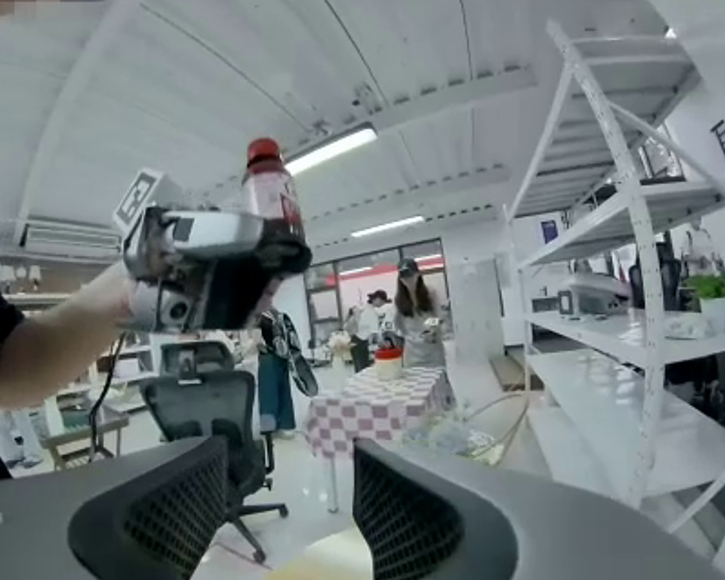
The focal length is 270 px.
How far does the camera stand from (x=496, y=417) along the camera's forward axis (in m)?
2.66

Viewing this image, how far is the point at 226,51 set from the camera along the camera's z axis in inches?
50.81

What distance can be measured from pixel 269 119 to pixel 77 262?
151.35 inches

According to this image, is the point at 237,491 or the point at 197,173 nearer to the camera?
the point at 237,491

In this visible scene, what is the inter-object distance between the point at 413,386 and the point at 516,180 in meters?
3.64

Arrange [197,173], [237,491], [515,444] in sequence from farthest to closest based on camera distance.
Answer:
1. [197,173]
2. [515,444]
3. [237,491]

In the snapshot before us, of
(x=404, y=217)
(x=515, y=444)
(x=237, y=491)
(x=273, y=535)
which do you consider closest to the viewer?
(x=237, y=491)

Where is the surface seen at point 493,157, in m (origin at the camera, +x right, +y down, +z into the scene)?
(1.772, -1.719, 3.460)

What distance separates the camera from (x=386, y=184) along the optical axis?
389.2cm

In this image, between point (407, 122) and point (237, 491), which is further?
point (407, 122)

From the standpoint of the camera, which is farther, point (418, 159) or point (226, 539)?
point (418, 159)

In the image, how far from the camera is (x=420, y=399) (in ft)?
4.40

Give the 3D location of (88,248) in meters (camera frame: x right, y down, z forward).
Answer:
(-3.947, -0.699, 2.755)

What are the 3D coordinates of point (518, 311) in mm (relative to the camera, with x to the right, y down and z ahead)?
(2963, 378, 5106)

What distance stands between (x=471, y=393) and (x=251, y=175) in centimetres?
393.9

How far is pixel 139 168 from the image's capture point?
2043mm

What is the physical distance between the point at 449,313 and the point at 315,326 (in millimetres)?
2644

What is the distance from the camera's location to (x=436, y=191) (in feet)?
13.50

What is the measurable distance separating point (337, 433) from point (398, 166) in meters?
3.14

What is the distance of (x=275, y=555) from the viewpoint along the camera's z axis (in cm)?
103.3

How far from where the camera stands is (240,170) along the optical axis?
105.94 inches

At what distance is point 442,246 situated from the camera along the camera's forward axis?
18.024ft

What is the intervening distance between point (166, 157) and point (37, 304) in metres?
2.82
